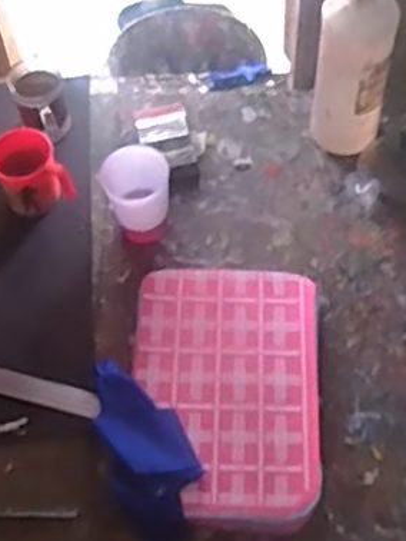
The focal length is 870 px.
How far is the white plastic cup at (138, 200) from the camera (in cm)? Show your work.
Endpoints: (133, 144), (133, 243)
Physical size ≈ 11.8 cm
Size in pixels = 243 − 144 = 99 px
Depth = focal length × physical size ÷ size in pixels = 870 × 11.8 ÷ 99 = 103.7 cm
